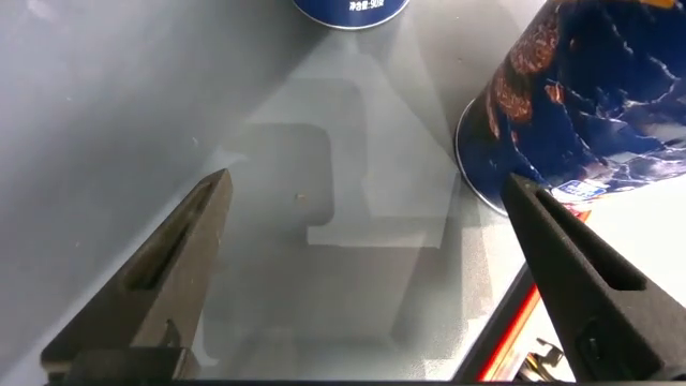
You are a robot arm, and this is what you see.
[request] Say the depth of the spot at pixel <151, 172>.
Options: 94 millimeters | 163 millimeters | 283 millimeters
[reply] 163 millimeters
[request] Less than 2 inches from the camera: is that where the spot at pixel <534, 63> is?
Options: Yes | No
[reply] No
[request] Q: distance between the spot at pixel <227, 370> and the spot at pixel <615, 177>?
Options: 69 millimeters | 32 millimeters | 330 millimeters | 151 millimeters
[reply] 151 millimeters
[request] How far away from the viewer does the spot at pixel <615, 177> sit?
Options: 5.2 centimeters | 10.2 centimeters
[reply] 10.2 centimeters
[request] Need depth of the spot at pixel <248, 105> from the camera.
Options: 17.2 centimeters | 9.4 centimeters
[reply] 17.2 centimeters
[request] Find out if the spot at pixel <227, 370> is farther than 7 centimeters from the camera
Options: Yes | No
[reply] Yes
